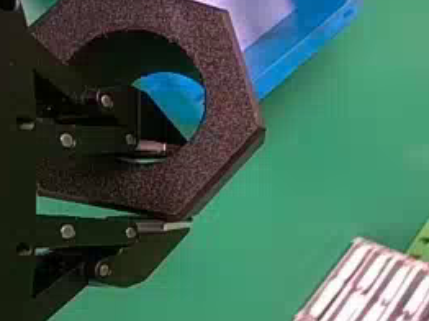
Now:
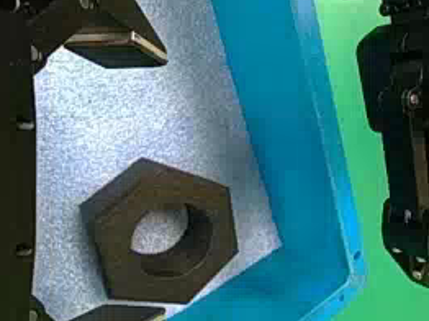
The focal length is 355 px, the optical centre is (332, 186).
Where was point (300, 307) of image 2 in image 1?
[318, 23]
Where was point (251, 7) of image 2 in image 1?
out of view
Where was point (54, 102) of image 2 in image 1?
out of view
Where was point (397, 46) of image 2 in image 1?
out of view
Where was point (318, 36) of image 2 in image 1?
out of view
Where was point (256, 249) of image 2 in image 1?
[276, 14]
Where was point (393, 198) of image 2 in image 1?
out of view
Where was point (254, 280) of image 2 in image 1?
[281, 29]
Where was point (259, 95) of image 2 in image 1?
out of view
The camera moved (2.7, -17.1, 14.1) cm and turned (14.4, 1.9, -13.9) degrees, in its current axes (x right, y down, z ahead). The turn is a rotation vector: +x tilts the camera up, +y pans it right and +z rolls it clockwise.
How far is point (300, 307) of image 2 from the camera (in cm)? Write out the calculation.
Same point in image 1: (318, 23)
Lens distortion: small
With the camera's turn undone = (318, 23) rotated by (-14.4, -1.9, 13.9) degrees = (334, 121)
Parallax in y = 121 - 307 = -186 px
Pixels from centre = 121 - 186 = -65 px
Depth = (focal length × move down - pixels from centre × move ahead) / parallax = (355 × (-17.1) - (-65) × 14.1) / (-186) = (-6070.5 - (-916.5)) / (-186) = -5154 / (-186) = 27.7 cm
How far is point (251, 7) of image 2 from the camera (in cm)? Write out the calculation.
Same point in image 1: out of view, so can't triangulate
Depth by eye ≈ 25.3 cm
